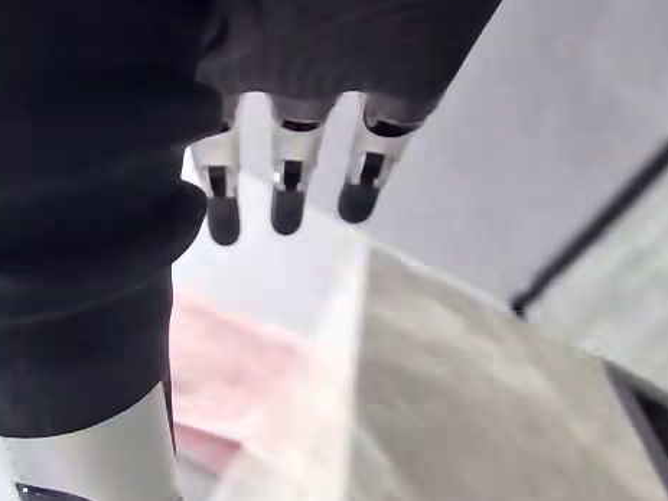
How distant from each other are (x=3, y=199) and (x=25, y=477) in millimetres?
44

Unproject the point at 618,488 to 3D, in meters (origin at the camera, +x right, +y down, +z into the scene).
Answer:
(0.126, 0.106, 0.192)

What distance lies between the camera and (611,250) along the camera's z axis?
44.76 inches

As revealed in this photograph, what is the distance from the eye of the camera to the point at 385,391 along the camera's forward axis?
0.179 m

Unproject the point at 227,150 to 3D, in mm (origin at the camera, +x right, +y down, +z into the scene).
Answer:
(-30, -27, 123)

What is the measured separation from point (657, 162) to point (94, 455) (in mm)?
1374

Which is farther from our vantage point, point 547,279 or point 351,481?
point 547,279

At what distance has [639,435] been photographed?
23.4 cm

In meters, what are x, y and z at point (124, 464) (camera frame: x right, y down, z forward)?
(-0.034, 0.034, 0.064)

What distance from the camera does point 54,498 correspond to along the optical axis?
6.0cm

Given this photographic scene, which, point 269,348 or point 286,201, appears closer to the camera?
point 286,201

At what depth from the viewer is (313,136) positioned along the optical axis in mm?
117

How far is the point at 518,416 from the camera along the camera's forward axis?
20.3 cm

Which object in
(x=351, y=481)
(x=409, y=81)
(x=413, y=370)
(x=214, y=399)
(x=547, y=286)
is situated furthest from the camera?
(x=547, y=286)

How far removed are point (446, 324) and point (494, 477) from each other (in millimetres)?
89

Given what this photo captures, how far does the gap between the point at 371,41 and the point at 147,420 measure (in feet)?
0.224

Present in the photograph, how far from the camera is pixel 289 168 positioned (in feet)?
0.427

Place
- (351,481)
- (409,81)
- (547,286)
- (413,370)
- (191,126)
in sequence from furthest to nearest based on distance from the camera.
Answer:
(547,286), (413,370), (351,481), (409,81), (191,126)

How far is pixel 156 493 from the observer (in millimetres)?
72

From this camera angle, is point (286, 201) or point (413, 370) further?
point (413, 370)

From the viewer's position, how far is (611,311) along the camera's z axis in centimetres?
103.3

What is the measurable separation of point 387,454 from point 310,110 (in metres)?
0.122
